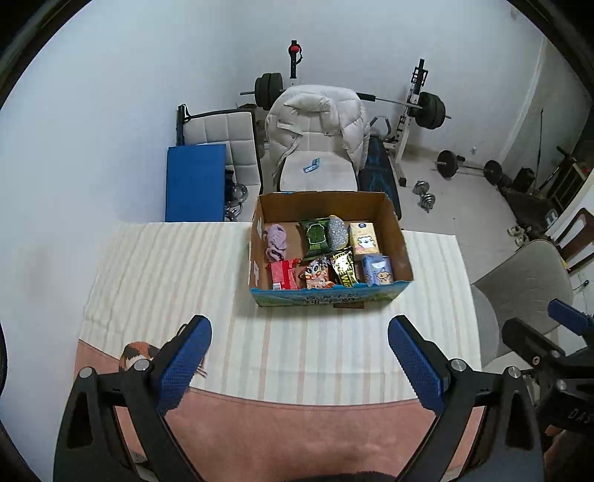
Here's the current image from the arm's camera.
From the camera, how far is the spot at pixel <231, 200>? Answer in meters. I'd estimate 1.074 meters.
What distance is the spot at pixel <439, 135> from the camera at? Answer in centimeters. The depth is 177.5 centimeters.
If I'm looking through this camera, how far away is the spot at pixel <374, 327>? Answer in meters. That's 0.473 meters.
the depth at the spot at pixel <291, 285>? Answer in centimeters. Around 48.2 centimeters.
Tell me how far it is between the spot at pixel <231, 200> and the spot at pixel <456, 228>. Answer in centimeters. Roughly 166.9 centimeters in a straight line.
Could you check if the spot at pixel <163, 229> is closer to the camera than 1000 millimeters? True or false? true
